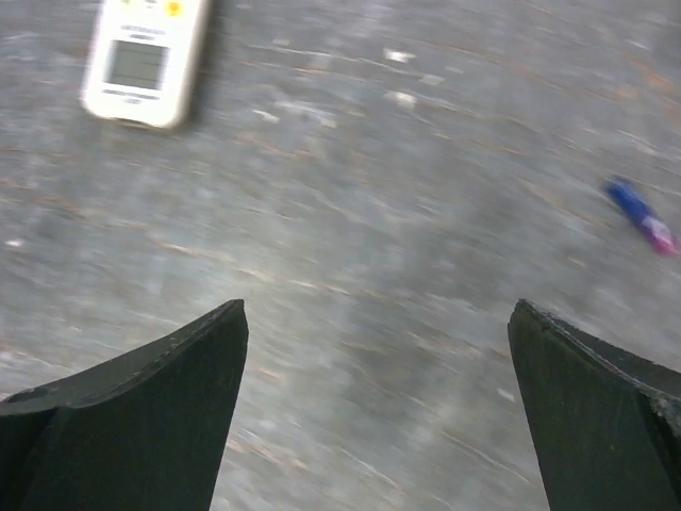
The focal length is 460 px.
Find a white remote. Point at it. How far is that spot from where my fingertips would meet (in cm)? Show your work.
Where the fingertips would meet: at (378, 309), depth ≈ 15.0 cm
White remote: at (148, 31), depth ≈ 22.7 cm
Forward = object depth − fingertip depth = 22.7 − 15.0 = 7.7 cm
Right of the fingertips ≈ -11.5 cm
Down from the fingertips ≈ -12.9 cm
Total distance = √(forward² + right² + down²) = √(7.7² + (-11.5)² + (-12.9)²) = 18.9 cm
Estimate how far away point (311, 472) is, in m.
0.227
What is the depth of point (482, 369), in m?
0.229
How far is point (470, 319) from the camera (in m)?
0.231
